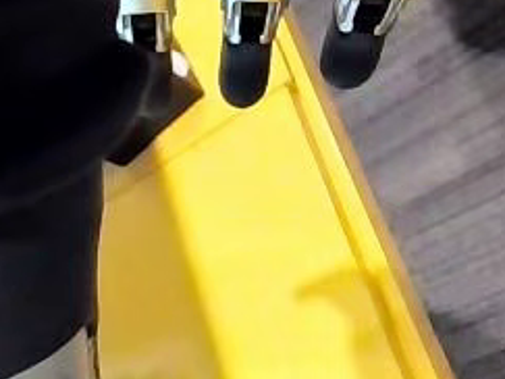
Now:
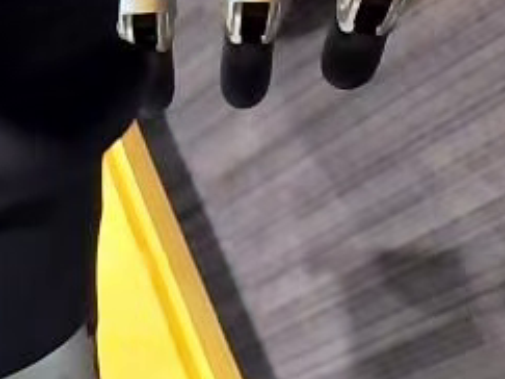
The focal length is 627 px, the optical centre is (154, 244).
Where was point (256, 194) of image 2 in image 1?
[465, 225]
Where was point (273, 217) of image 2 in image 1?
[487, 252]
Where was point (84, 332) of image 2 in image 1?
on the gripper
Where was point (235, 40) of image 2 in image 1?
on the gripper
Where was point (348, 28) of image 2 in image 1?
on the gripper
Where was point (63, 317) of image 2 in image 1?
on the gripper
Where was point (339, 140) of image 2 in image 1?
out of view
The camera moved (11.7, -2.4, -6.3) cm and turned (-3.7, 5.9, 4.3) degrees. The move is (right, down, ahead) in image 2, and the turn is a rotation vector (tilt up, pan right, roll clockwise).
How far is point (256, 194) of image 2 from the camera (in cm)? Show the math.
In image 1: (465, 225)
Lens distortion: small
Without the rotation = (465, 225) rotated by (3.7, -5.9, -4.3) degrees = (386, 166)
Parallax in x = 386 − 256 = 130 px
Pixels from centre = 386 − 154 = 232 px
Depth = (focal length × move right − pixels from centre × move ahead) ÷ parallax = (627 × 11.7 − 232 × (-6.3)) ÷ 130 = (7335.9 − (-1461.6)) ÷ 130 = 8797.5 ÷ 130 = 67.7 cm
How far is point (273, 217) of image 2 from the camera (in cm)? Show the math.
In image 1: (487, 252)
Lens distortion: small
Without the rotation = (487, 252) rotated by (3.7, -5.9, -4.3) degrees = (407, 191)
Parallax in x = 407 − 273 = 134 px
Pixels from centre = 407 − 154 = 253 px
Depth = (focal length × move right − pixels from centre × move ahead) ÷ parallax = (627 × 11.7 − 253 × (-6.3)) ÷ 134 = (7335.9 − (-1593.9)) ÷ 134 = 8929.8 ÷ 134 = 66.6 cm
